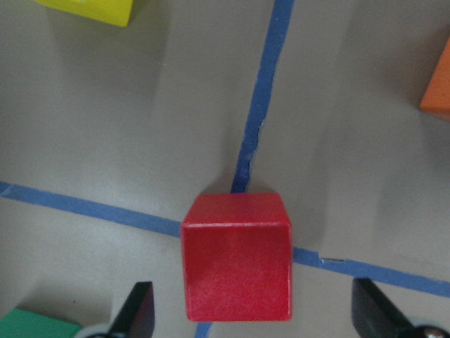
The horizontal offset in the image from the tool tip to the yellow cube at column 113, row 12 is 0.067 metres to the left.
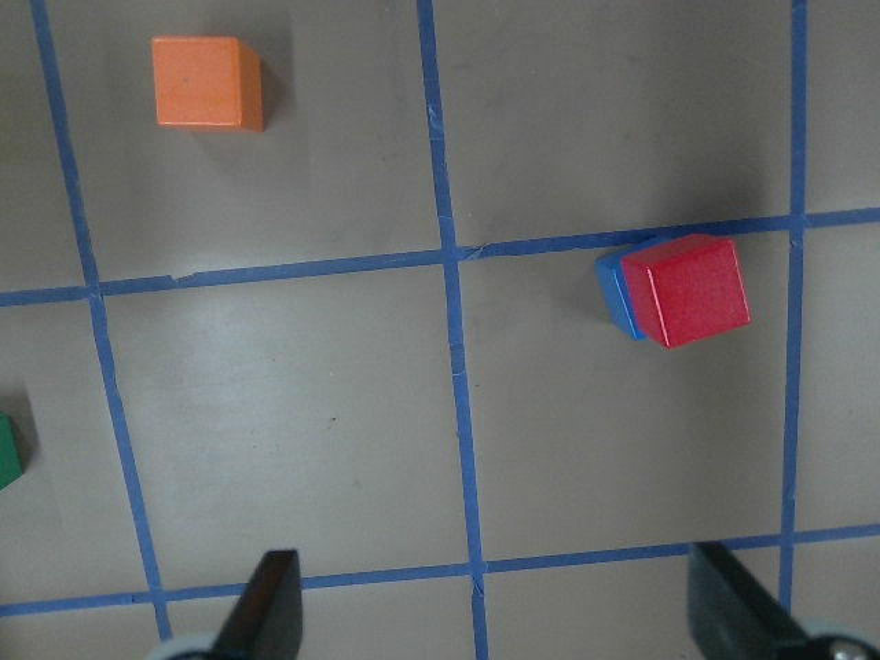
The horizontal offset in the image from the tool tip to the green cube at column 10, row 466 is 0.322 metres to the left.
